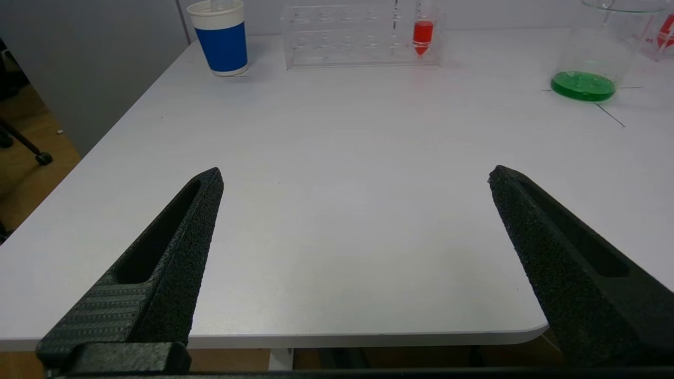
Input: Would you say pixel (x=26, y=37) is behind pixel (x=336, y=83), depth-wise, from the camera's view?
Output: Yes.
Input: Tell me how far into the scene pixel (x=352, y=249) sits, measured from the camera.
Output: About 26.8 centimeters.
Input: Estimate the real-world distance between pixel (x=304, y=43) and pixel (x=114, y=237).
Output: About 41.4 centimeters.
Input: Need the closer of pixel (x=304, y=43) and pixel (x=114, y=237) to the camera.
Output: Pixel (x=114, y=237).
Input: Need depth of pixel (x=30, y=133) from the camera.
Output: About 209.4 centimeters.
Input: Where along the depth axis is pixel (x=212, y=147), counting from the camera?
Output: About 38.2 centimeters.
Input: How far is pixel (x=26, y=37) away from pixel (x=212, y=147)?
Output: About 75.2 centimeters.
